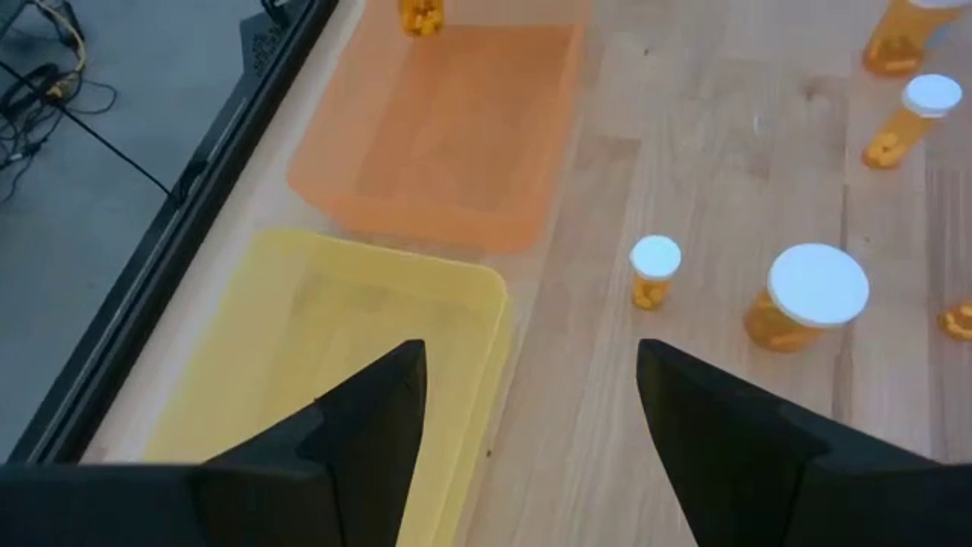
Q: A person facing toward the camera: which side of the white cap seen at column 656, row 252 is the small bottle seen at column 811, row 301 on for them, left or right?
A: left
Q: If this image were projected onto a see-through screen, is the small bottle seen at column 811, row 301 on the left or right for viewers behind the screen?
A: left
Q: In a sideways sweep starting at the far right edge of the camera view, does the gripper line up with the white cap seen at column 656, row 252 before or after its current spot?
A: before
